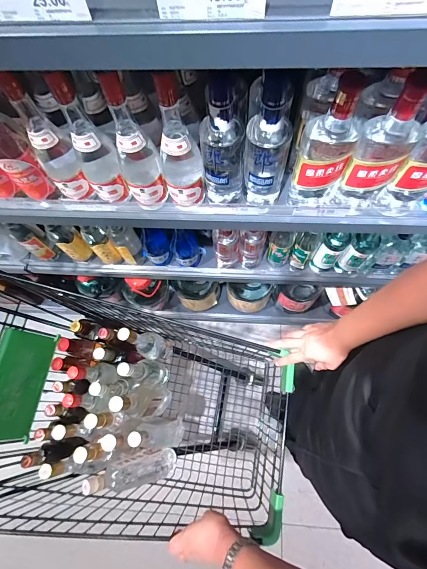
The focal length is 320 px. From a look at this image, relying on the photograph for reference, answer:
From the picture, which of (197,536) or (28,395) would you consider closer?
(197,536)

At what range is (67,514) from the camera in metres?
0.626

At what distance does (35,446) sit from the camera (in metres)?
0.798

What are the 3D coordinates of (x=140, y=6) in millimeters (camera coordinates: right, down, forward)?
(-72, -272, 309)

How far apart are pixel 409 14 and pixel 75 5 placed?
31.1 centimetres

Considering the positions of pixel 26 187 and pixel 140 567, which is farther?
pixel 140 567

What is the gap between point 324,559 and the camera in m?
1.114

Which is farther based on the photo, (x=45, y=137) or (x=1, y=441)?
(x=1, y=441)

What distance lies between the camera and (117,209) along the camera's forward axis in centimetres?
64.4

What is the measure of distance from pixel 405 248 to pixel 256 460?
644 mm

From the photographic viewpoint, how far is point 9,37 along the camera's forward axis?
0.314 m

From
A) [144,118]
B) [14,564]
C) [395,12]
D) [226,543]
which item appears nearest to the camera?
[395,12]

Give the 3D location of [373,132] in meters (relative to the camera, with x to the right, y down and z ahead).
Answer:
(0.241, -0.230, 0.475)

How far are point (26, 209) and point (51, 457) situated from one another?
1.995 feet

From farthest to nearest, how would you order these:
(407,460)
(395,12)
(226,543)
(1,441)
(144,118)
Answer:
(1,441)
(144,118)
(226,543)
(395,12)
(407,460)

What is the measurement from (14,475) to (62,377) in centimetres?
24.6

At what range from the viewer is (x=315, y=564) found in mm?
1095

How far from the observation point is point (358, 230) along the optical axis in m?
0.629

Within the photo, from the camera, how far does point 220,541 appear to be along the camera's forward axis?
49.6 centimetres

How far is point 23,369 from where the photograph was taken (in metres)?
0.804

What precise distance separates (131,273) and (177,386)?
37.4 cm

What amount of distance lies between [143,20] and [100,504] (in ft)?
2.735

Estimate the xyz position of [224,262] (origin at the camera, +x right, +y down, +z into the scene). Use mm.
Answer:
(33, -64, 925)
